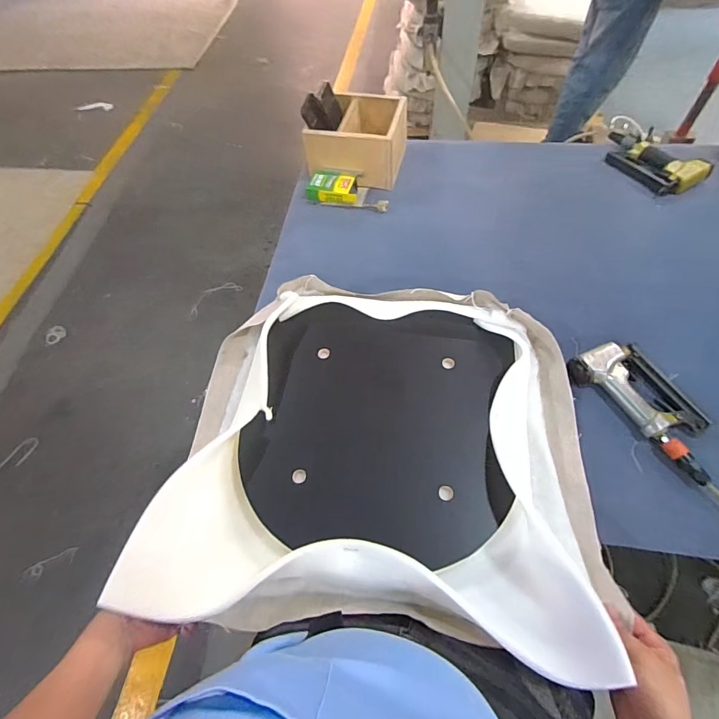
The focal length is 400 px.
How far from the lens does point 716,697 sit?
3.424 ft

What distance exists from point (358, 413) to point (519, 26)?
2.119 meters

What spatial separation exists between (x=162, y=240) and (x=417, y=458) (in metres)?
1.931

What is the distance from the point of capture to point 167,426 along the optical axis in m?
1.711

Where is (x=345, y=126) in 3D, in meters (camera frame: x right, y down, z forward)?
(-0.036, -0.586, 1.016)

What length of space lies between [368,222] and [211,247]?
1303 mm

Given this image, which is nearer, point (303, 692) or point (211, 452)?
point (303, 692)

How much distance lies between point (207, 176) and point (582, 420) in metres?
2.316

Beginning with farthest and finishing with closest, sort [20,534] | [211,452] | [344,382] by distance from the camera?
[20,534], [344,382], [211,452]

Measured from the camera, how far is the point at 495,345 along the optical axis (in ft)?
2.298

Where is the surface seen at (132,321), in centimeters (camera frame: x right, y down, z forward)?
(-102.3, -17.1, 182.4)

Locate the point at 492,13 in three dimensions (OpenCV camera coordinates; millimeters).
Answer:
(604, -1577, 1841)

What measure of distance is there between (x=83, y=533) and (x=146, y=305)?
96.8cm

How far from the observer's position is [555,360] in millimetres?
703

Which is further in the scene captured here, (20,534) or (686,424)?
(20,534)

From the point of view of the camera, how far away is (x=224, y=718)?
237 millimetres

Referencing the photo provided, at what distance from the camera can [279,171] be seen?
2.222 metres

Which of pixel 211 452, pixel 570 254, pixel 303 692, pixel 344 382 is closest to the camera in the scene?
pixel 303 692

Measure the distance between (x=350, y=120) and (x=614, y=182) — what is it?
661 mm

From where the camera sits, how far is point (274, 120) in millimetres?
2471

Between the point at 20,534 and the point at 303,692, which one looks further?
the point at 20,534

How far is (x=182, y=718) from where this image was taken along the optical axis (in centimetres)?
23.8

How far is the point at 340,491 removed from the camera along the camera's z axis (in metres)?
0.604
